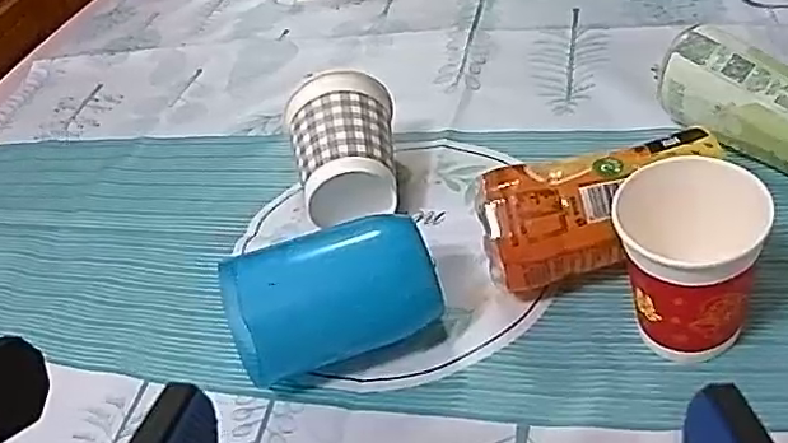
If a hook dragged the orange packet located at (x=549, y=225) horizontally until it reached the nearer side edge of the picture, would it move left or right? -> right
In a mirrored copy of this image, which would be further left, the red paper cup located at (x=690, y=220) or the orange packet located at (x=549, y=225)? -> the red paper cup
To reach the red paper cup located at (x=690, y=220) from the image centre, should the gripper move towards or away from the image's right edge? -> towards
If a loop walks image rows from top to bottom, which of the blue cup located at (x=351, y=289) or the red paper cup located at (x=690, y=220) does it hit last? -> the blue cup
